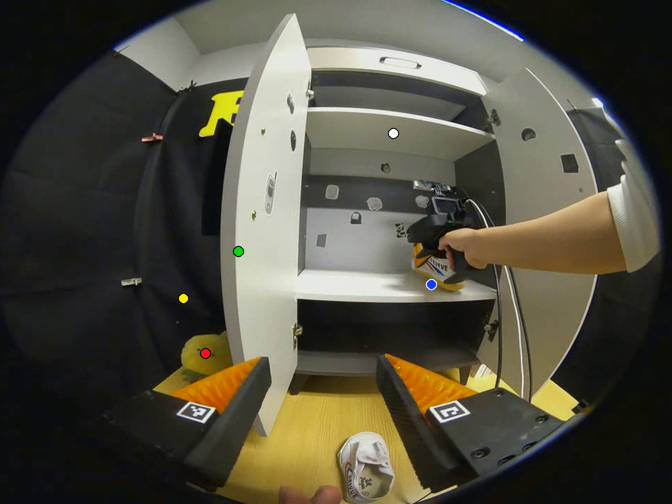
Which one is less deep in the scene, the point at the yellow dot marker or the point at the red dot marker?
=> the point at the red dot marker
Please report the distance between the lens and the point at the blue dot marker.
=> approx. 512 mm
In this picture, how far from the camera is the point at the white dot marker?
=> approx. 501 mm
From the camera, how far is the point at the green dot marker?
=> approx. 168 mm
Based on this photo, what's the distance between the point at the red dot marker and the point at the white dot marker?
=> approx. 831 mm
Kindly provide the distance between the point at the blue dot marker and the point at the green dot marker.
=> approx. 475 mm
